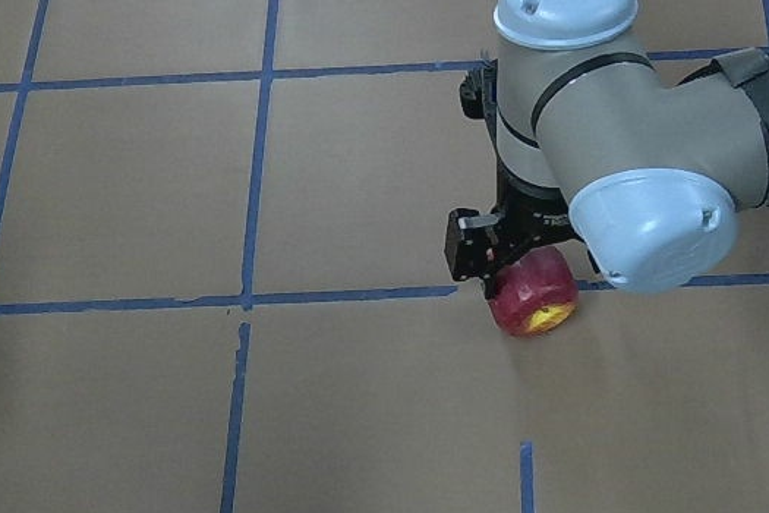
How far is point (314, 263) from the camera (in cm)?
90.7
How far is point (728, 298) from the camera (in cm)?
86.9
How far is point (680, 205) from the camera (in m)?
0.50
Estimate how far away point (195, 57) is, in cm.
100.4
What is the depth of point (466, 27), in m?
1.00
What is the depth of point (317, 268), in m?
0.91
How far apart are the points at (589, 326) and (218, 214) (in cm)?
35.5
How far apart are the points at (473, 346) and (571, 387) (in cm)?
9.0
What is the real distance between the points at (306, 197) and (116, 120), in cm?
21.2
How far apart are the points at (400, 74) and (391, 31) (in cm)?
5.1
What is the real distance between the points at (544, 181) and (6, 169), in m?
0.58
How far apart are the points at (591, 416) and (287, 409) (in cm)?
25.2
